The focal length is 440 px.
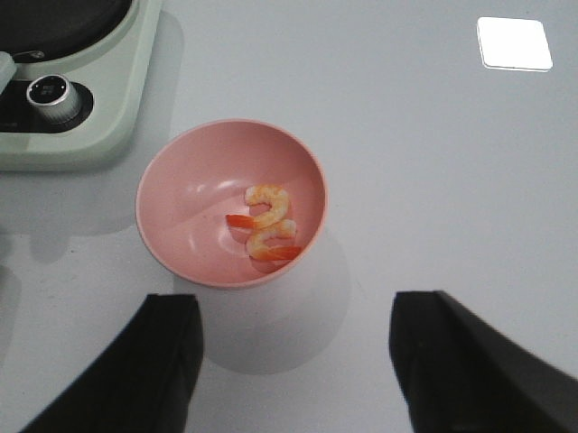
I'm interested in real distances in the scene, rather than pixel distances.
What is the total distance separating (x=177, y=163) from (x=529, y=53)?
0.377 metres

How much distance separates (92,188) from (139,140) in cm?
6.0

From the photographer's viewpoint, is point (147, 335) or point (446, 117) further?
point (446, 117)

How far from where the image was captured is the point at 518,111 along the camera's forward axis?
42.7 cm

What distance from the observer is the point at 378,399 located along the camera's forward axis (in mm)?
307

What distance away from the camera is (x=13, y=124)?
0.340 metres

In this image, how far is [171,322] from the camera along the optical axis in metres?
0.105

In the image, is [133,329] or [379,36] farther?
[379,36]

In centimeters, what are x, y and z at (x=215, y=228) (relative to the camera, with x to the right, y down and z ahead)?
(-5.7, 1.8, 35.9)

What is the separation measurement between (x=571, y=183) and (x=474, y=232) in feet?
0.340

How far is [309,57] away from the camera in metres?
0.461

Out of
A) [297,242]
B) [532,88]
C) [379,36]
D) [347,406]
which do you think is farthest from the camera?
[379,36]

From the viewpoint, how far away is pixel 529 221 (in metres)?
0.372

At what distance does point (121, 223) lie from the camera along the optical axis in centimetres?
37.2

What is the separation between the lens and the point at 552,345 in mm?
324

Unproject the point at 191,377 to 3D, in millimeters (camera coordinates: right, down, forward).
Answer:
(-22, 41, 106)

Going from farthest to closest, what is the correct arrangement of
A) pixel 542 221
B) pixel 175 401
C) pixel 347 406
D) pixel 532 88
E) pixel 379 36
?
pixel 379 36
pixel 532 88
pixel 542 221
pixel 347 406
pixel 175 401

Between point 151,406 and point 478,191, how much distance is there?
0.363m

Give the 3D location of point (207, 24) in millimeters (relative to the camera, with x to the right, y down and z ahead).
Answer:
(-85, -195, 482)

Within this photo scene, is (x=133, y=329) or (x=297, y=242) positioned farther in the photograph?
(x=297, y=242)

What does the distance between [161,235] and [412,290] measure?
192 mm

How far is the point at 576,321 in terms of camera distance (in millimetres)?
332

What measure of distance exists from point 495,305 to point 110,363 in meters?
0.318
